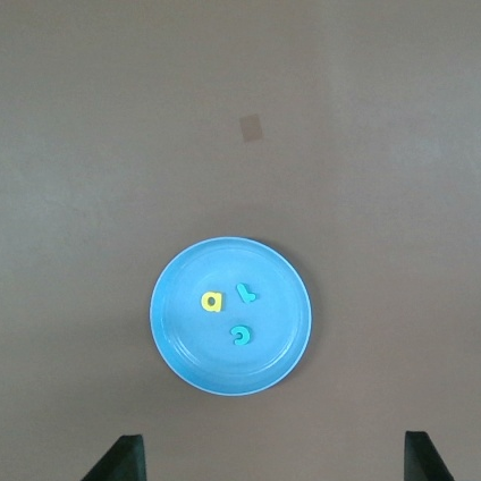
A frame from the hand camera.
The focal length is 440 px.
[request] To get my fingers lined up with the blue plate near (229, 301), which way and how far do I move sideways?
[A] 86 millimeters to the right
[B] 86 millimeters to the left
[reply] B
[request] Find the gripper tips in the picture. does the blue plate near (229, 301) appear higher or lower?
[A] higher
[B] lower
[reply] A
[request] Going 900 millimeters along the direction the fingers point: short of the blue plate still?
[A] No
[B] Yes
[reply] A
